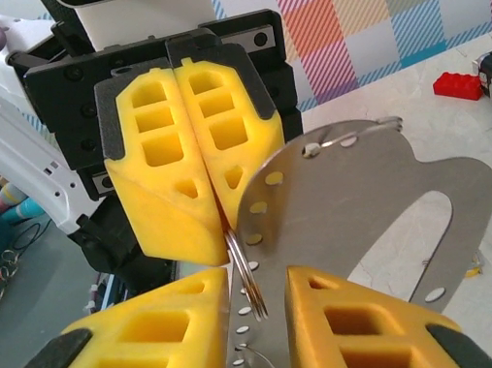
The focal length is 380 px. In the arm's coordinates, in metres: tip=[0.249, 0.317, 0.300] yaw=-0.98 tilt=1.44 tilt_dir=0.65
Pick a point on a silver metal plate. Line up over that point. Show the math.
Silver metal plate: at (309, 235)
Where the gripper would land: (255, 288)
Offset right in the picture: about 0.014 m
Offset up in the picture: about 0.017 m
Picture right, in the arm's axes = (cos(yaw), sin(yaw)) = (cos(-0.98), sin(-0.98)) = (0.557, -0.830)
Picture up, in the arm's axes = (-sin(yaw), cos(yaw)) = (0.830, 0.557)
Move = offset right * picture right + offset up * picture up = 0.014 * (0.557, -0.830) + 0.017 * (0.830, 0.557) = (0.022, -0.002) m
New position = tip + move = (0.249, 0.317) + (0.022, -0.002) = (0.271, 0.315) m
Length of the move = sqrt(0.022^2 + (-0.002)^2) = 0.022 m
Lined up before moving (within 0.02 m)? 0.022 >= 0.02, so no
